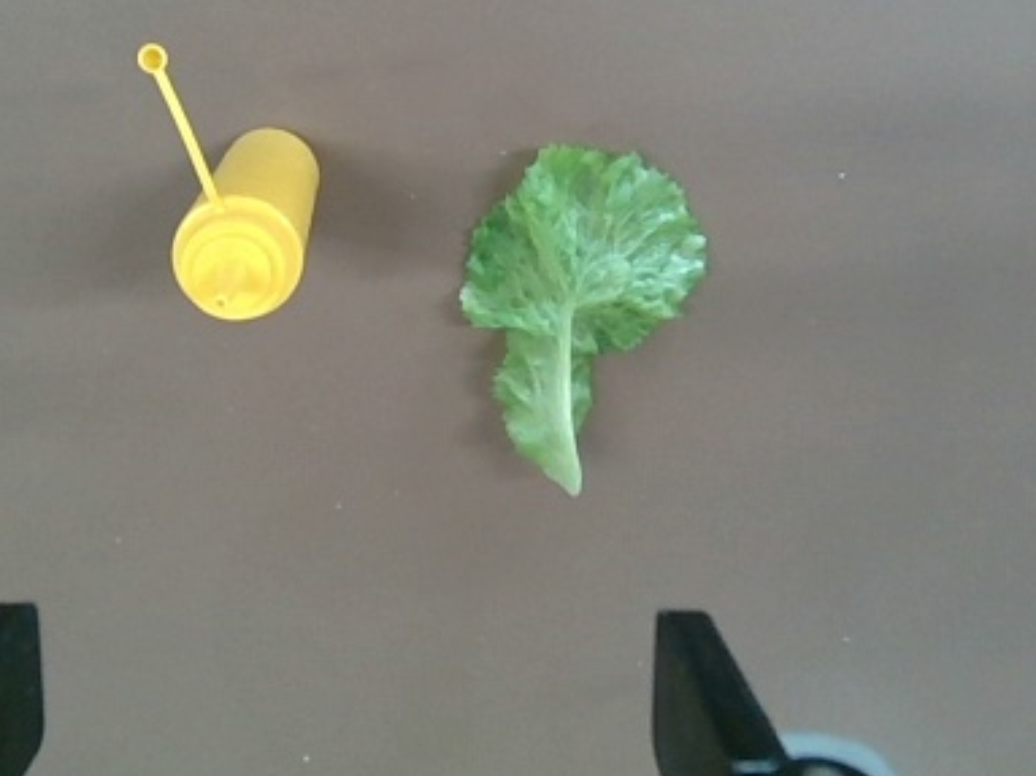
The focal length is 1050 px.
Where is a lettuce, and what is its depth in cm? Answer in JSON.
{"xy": [591, 255], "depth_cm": 51.2}
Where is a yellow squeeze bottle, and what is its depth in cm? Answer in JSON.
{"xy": [242, 236], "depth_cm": 36.6}
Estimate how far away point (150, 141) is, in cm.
50.6
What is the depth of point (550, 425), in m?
0.521
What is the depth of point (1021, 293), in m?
0.552
